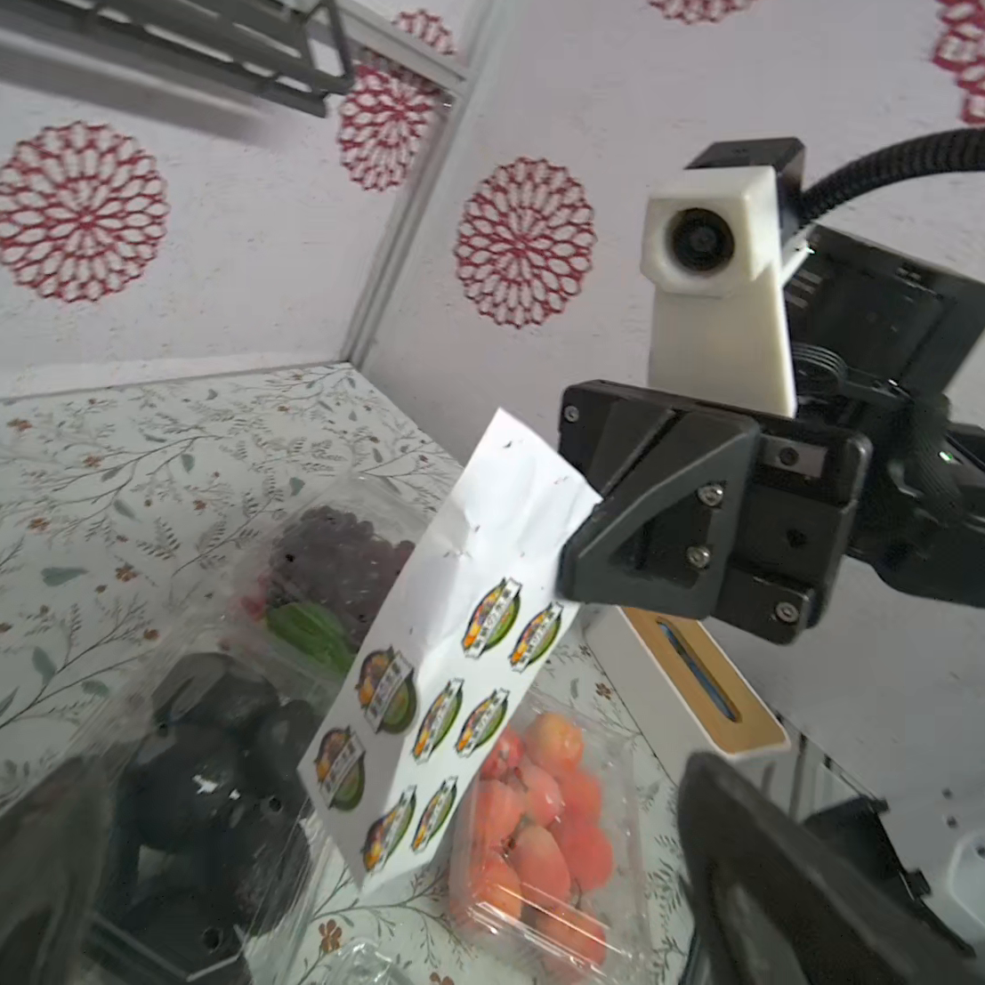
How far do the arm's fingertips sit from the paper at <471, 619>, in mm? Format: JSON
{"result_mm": 49}
